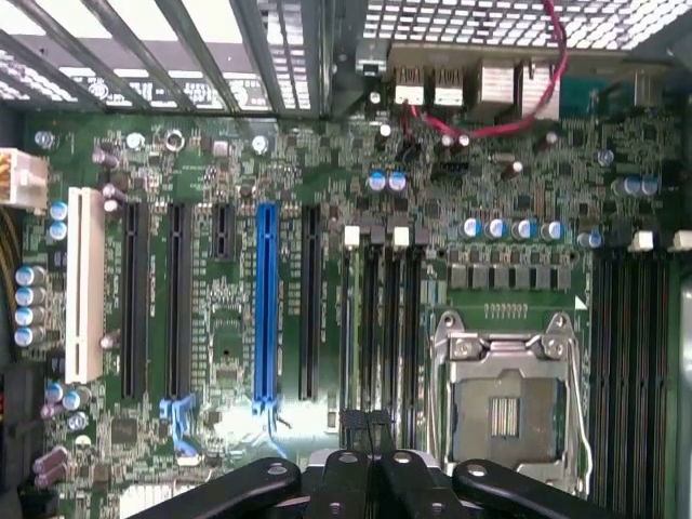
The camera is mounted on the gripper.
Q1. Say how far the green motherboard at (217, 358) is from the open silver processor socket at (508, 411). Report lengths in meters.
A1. Approx. 0.145 m

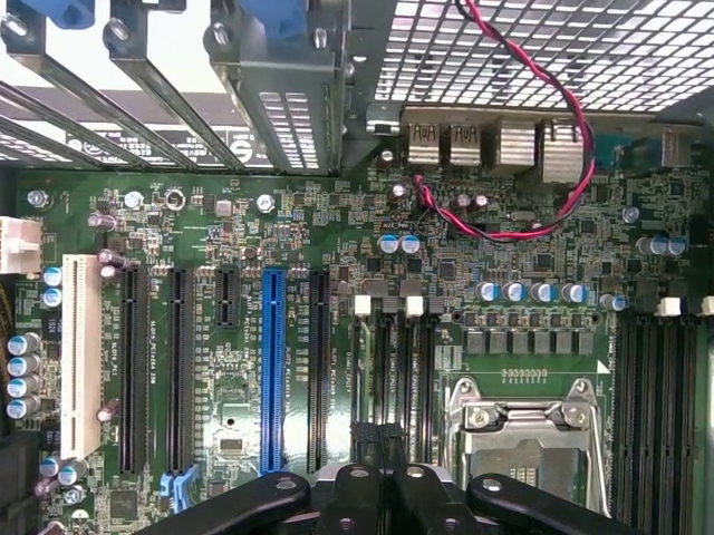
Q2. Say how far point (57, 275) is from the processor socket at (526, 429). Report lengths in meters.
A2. Approx. 0.219 m

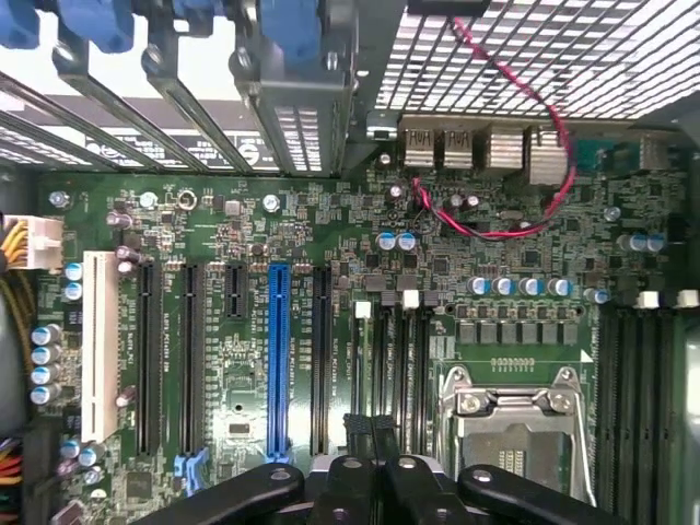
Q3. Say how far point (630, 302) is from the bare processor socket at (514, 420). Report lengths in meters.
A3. Approx. 0.079 m

